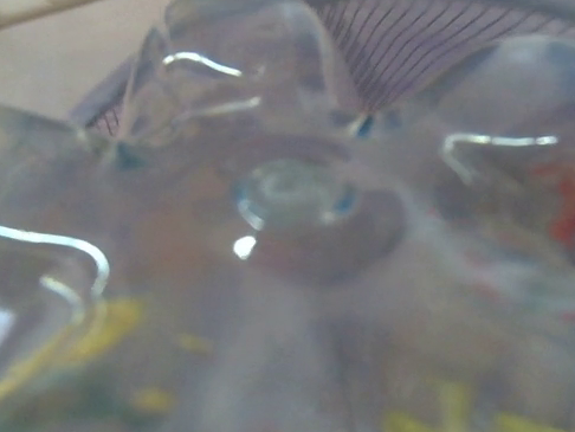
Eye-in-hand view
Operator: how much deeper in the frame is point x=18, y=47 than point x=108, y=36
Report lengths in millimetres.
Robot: Approximately 96 millimeters
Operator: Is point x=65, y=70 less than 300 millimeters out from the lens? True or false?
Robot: False
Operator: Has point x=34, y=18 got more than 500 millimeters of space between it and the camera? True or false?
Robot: True
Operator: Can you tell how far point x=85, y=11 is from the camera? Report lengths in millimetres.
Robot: Approximately 640 millimeters
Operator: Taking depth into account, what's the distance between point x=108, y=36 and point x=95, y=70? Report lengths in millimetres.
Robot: Approximately 49 millimeters
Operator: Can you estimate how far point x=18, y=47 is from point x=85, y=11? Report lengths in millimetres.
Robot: Approximately 150 millimeters
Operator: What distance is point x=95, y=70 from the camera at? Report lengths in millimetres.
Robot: Approximately 605 millimeters
